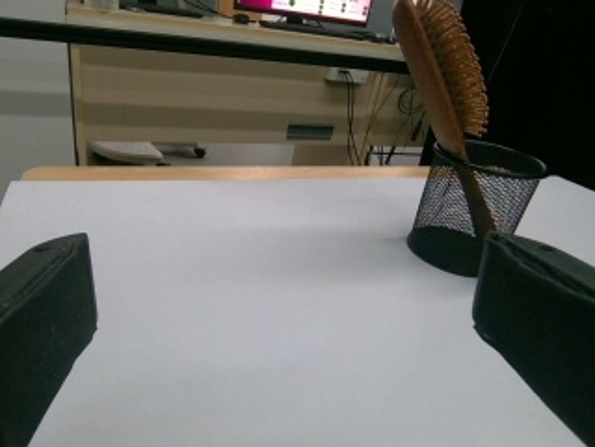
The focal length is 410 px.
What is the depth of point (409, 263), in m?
0.357
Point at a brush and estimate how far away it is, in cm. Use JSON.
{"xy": [432, 36], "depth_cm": 28.9}
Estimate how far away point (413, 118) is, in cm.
177.2
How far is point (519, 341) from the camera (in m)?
0.079
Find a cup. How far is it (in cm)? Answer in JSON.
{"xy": [482, 187], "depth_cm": 31.7}
